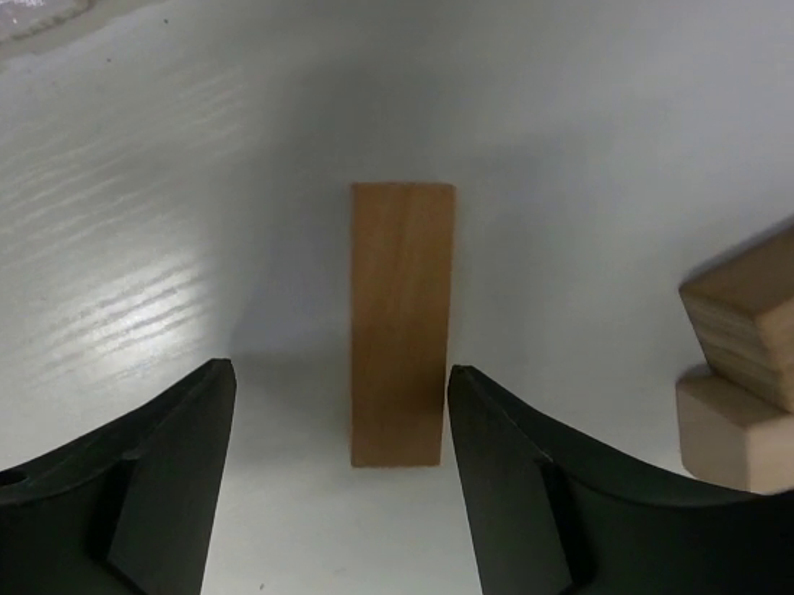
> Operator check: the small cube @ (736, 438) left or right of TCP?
Right.
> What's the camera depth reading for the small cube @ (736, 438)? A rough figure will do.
About 6 inches.
